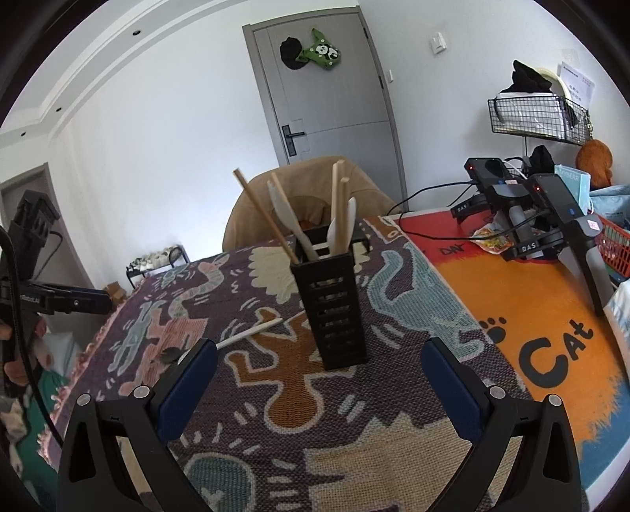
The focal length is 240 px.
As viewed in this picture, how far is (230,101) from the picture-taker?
135.0 centimetres

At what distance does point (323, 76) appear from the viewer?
4.251 ft

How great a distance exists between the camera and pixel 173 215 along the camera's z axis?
5.748 feet

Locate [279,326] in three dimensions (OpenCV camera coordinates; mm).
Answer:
(-51, 72, 311)

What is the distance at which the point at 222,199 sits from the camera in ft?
5.66

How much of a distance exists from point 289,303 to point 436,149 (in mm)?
1172

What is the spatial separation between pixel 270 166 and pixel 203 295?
144.1 cm

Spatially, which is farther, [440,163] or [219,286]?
[440,163]

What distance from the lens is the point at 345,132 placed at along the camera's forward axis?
1.52 m

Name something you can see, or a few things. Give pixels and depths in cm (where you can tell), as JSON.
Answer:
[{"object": "black spoon", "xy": [170, 354], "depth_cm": 29.6}, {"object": "white spoon", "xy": [248, 332], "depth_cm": 30.0}, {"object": "holder", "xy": [330, 311], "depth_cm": 19.7}, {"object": "orange cat mat", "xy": [523, 315], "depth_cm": 21.4}, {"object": "patterned cloth", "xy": [354, 453], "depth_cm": 15.0}, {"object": "wire basket", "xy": [535, 114]}]

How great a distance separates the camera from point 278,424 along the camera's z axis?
0.616 ft

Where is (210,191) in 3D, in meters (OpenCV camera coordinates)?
(-0.844, -0.623, 1.684)

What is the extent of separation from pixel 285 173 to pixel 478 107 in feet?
2.50

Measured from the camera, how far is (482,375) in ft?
0.56

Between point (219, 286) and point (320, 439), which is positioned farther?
point (219, 286)

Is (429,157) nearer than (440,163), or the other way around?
(440,163)

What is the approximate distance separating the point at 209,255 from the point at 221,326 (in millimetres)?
1812

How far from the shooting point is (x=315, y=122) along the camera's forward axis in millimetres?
1473
